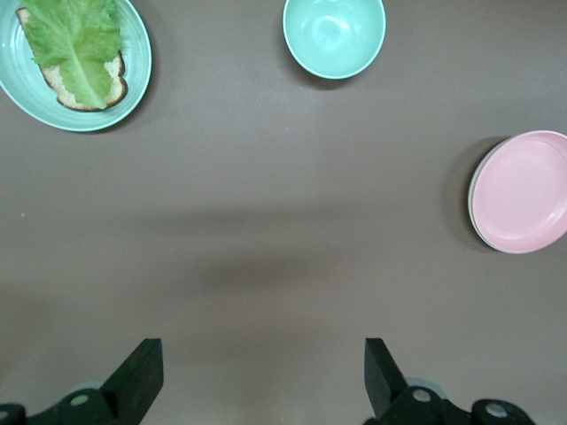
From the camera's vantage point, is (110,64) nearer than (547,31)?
Yes

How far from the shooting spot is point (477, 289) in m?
0.60

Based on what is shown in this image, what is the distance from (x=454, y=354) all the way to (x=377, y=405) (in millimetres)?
595

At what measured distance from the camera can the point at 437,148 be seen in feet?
1.77

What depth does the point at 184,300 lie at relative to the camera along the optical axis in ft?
1.79

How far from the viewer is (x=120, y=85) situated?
458 mm

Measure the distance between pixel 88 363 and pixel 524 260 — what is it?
0.76 meters

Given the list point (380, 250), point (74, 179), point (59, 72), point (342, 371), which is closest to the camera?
point (59, 72)

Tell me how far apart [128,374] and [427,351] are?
0.61 meters

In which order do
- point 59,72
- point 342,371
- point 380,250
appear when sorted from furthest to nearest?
1. point 342,371
2. point 380,250
3. point 59,72

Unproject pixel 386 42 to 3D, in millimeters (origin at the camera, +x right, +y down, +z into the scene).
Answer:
(147, -254, 498)

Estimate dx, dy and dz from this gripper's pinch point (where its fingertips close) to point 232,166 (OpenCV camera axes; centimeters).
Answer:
(-7.0, -13.7, 34.7)

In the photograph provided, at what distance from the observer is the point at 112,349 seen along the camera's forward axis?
55.2cm

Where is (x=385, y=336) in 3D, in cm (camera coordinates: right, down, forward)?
(17.4, 21.1, 59.9)

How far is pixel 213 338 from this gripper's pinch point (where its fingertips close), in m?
0.44

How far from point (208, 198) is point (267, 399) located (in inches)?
14.52

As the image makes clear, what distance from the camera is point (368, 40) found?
1.548 feet

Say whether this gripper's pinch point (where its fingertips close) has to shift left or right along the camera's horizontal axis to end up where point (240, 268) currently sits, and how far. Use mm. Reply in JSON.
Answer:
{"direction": "left", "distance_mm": 62}

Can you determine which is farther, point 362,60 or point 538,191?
point 538,191

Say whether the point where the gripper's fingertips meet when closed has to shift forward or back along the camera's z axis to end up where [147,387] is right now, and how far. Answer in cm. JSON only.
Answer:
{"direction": "back", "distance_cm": 3.0}

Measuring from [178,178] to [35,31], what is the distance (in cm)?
24.3

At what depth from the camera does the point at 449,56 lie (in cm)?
51.1

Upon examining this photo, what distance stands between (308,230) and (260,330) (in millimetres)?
188

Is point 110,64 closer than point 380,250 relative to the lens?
Yes

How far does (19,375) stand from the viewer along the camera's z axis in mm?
544

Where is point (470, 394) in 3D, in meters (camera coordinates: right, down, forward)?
(0.350, 0.337, 0.644)

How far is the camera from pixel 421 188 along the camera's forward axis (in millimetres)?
549
